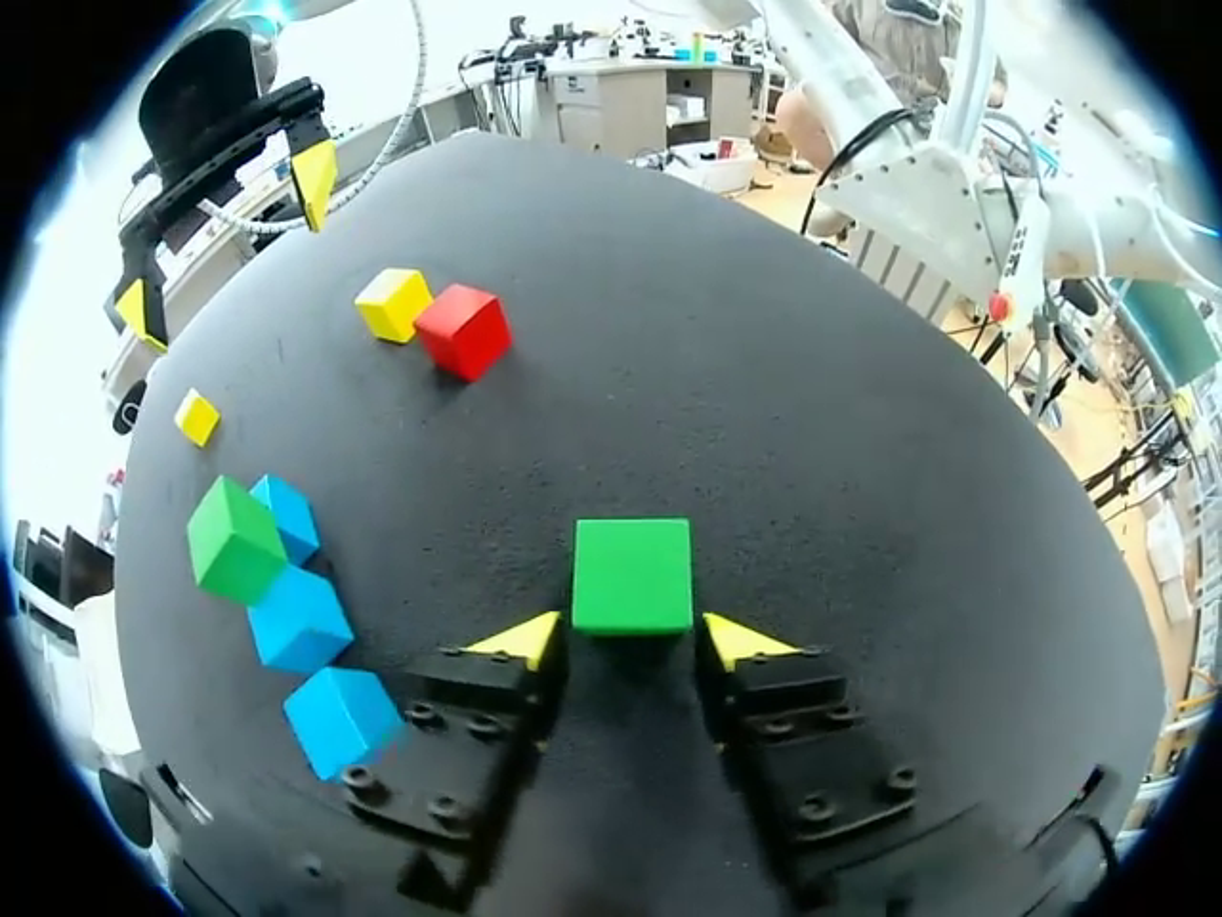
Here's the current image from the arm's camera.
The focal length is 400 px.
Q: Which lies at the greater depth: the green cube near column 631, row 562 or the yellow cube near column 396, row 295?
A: The yellow cube
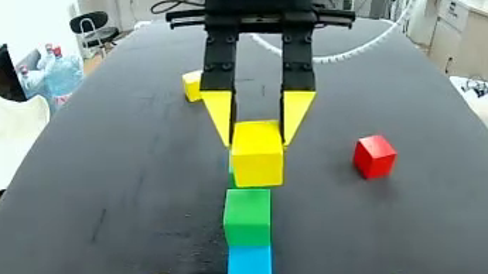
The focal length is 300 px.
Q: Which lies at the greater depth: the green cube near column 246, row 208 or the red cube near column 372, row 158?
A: The red cube
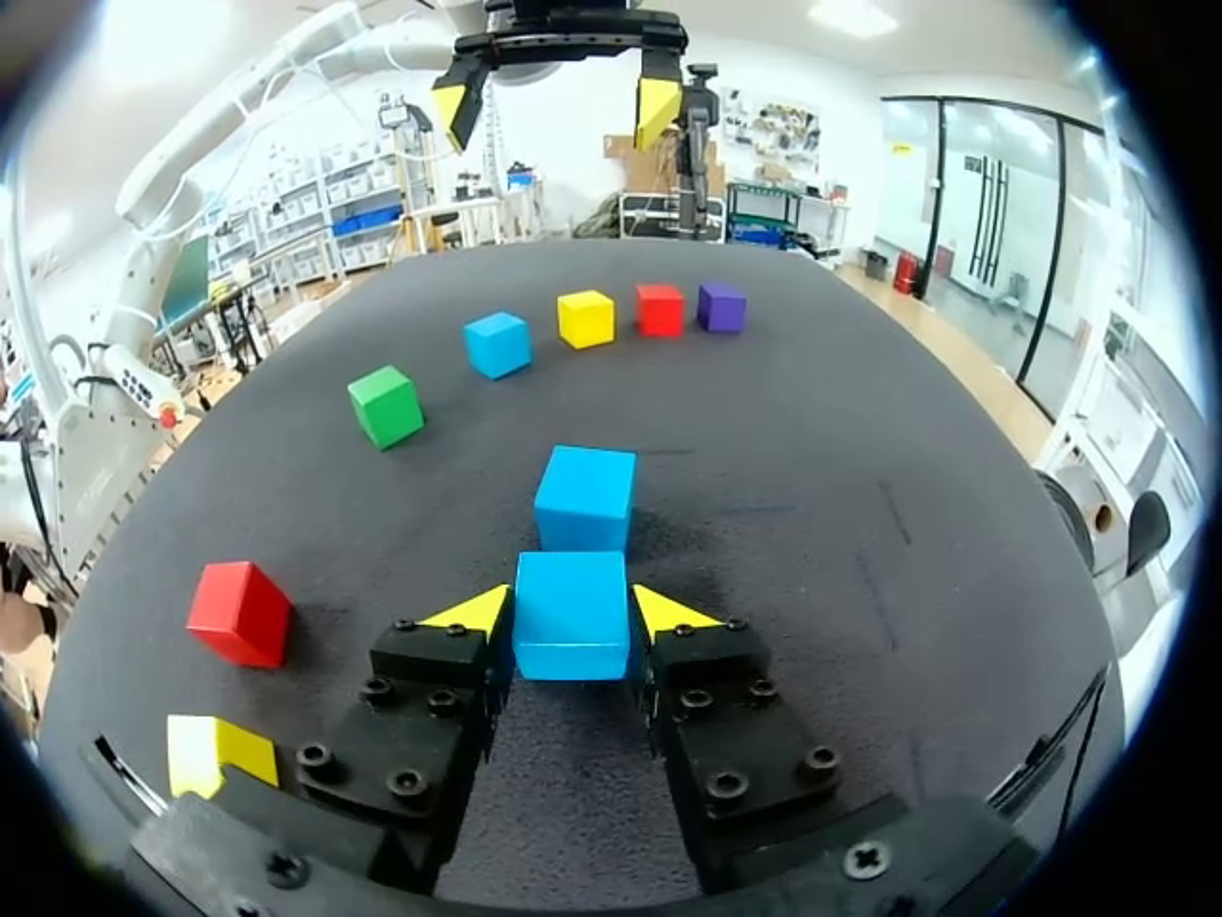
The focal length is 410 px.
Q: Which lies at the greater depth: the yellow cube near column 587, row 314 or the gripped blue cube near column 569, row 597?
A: The yellow cube
